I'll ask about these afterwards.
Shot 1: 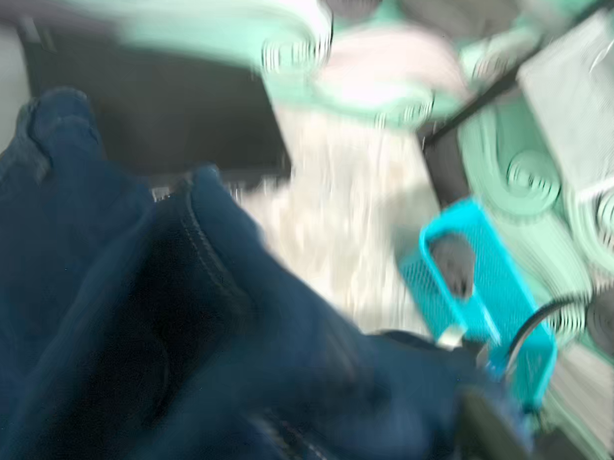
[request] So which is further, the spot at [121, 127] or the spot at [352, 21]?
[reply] spot at [352, 21]
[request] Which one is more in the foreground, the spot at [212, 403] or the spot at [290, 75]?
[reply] spot at [212, 403]
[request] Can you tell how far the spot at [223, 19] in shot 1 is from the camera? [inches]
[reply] 19.5
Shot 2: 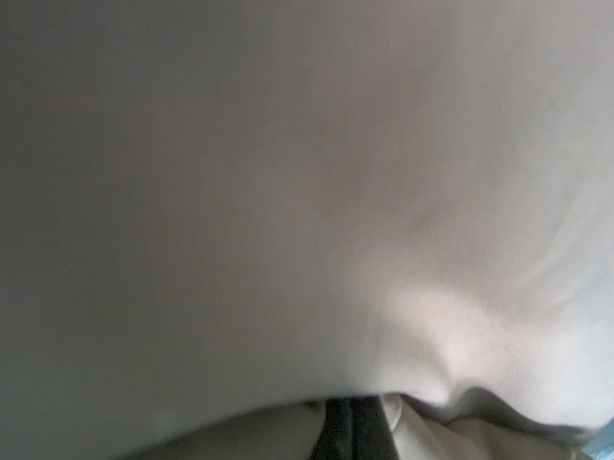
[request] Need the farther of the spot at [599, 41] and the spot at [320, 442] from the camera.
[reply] spot at [320, 442]
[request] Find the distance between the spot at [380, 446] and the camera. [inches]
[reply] 2.8
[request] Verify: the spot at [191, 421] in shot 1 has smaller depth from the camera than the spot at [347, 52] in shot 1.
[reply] Yep
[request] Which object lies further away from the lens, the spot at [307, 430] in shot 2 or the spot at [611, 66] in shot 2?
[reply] spot at [307, 430] in shot 2
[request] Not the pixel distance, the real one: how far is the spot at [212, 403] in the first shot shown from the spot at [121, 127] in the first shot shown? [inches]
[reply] 17.3
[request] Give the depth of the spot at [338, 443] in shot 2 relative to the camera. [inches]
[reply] 2.9
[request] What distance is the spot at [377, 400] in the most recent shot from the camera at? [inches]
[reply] 3.3
